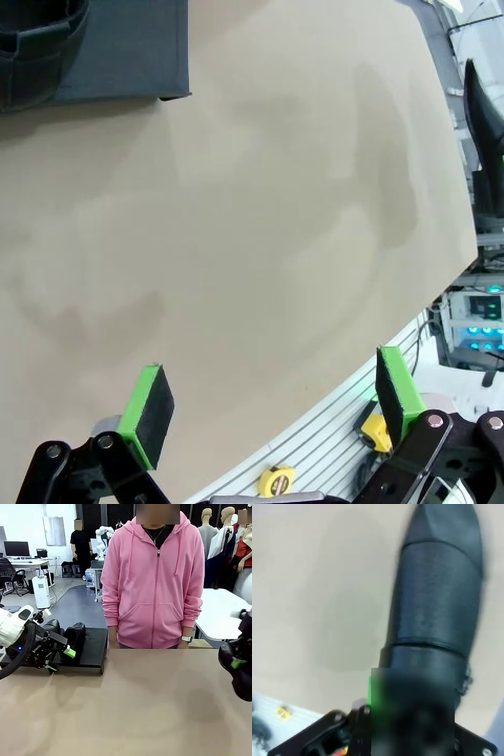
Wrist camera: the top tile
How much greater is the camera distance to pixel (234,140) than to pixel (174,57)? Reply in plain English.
The extra depth of pixel (234,140) over pixel (174,57) is 4.5 inches.

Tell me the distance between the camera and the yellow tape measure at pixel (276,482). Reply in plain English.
The camera is separated from the yellow tape measure at pixel (276,482) by 21.2 inches.

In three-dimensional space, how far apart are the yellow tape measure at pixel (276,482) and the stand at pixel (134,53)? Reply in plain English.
The distance from the yellow tape measure at pixel (276,482) to the stand at pixel (134,53) is 23.8 inches.

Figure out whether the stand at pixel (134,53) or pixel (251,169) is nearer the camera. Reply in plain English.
Weighing pixel (251,169) against the stand at pixel (134,53) for camera distance, the nearer is the stand at pixel (134,53).

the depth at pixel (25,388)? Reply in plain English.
The z-distance from the camera to pixel (25,388) is 9.8 inches.

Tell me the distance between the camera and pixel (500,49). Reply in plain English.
In camera coordinates, pixel (500,49) has a depth of 99.4 inches.

